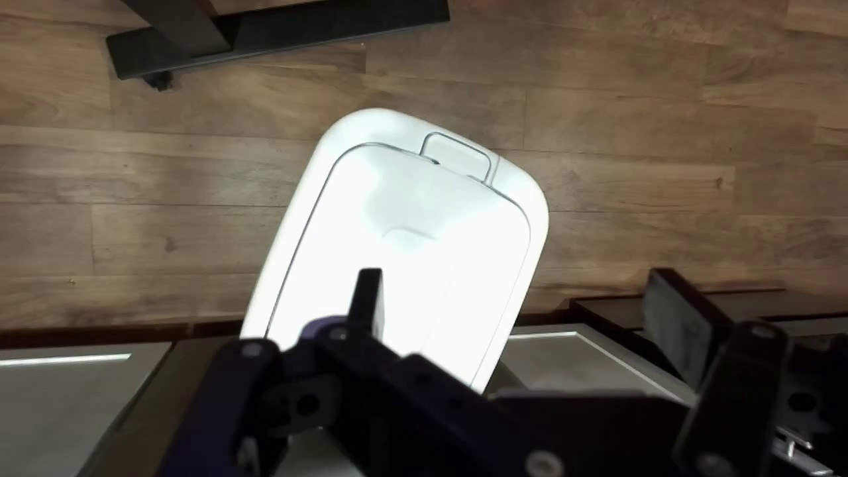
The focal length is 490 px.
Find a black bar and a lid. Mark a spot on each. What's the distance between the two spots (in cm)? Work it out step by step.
Black bar: at (295, 25), depth ≈ 95.7 cm
Lid: at (411, 219), depth ≈ 56.2 cm
Difference across the image ≈ 46.5 cm
Depth difference = 95.7 - 56.2 = 39.5 cm
Distance = √(difference across the image² + depth difference²) = √(46.5² + 39.5²) = 61.0 cm
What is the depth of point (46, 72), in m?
0.952
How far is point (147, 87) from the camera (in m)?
0.996
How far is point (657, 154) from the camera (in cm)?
129.2
